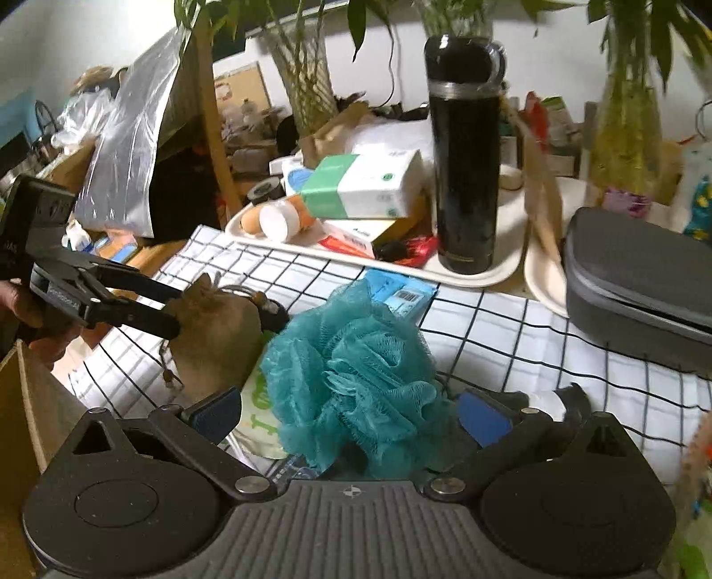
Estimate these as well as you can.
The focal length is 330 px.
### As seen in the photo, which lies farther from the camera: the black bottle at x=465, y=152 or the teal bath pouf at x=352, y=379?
the black bottle

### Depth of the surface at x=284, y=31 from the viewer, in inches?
14.3 in

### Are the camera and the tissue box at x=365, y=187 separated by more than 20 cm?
yes

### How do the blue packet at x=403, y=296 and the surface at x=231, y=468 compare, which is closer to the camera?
the surface at x=231, y=468

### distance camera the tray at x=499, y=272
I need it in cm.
32.1 cm

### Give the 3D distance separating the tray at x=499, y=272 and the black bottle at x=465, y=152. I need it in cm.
13.0 cm

